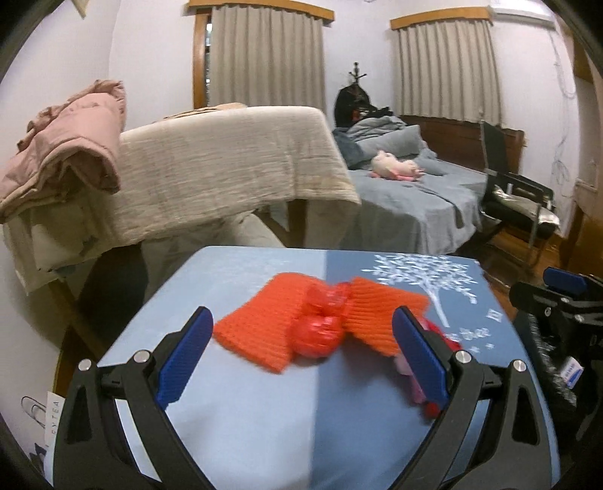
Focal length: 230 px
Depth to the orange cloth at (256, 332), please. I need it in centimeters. approximately 24.7 cm
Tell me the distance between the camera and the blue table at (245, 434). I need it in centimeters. approximately 15.4 cm
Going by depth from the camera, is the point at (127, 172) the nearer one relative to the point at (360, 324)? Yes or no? no
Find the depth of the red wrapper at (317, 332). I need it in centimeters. approximately 21.9 cm
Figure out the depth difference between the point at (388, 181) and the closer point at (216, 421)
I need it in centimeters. approximately 96.6 cm
